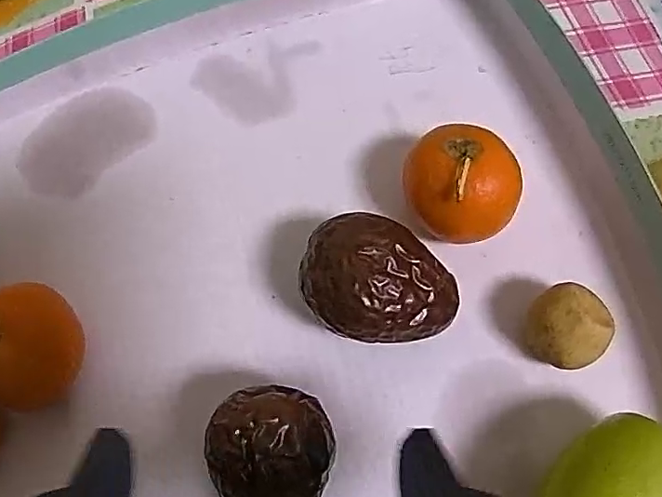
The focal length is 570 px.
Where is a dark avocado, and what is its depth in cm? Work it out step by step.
Position in the image: (271, 474)
Opposite edges: (214, 488), (324, 488)
Apparent size = 324 - 214 = 110 px
Actual size ≈ 2.8 cm
Distance from the camera = focal length × actual size / apparent size = 570 × 2.8 / 110 = 14.5 cm
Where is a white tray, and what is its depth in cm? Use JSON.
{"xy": [162, 27], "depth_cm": 20.4}
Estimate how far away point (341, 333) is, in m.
0.15
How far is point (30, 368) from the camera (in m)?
0.15
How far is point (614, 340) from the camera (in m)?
0.15
